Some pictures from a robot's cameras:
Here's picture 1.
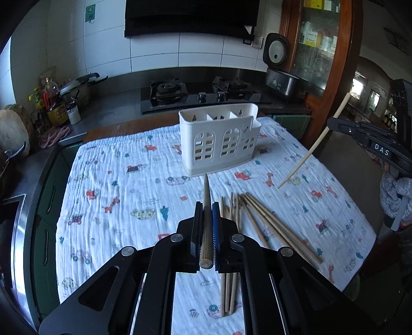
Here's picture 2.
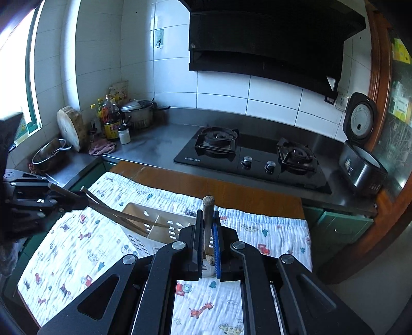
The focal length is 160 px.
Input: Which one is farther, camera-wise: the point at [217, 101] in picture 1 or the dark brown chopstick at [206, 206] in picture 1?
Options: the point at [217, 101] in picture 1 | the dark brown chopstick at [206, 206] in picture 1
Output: the point at [217, 101] in picture 1
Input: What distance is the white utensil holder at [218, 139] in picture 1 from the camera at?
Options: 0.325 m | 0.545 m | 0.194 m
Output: 0.325 m
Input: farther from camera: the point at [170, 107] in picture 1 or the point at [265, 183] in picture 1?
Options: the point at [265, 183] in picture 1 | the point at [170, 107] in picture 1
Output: the point at [170, 107] in picture 1
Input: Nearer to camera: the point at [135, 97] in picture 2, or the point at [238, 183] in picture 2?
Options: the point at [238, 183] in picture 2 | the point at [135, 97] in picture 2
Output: the point at [238, 183] in picture 2
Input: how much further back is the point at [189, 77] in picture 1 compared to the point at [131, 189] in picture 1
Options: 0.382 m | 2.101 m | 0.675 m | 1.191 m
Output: 0.675 m
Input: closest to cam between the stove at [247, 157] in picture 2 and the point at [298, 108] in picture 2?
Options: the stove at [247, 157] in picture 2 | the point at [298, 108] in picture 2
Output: the stove at [247, 157] in picture 2
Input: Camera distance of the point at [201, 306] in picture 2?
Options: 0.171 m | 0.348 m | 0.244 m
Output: 0.244 m
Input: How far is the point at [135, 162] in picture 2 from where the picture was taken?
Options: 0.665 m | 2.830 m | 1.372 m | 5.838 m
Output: 0.665 m
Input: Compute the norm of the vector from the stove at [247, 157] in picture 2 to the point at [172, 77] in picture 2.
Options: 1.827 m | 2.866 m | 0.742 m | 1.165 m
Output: 0.742 m
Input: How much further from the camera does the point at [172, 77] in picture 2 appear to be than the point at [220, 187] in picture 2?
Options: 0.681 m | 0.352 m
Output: 0.352 m
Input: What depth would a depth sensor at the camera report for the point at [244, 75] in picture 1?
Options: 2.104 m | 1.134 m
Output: 1.134 m
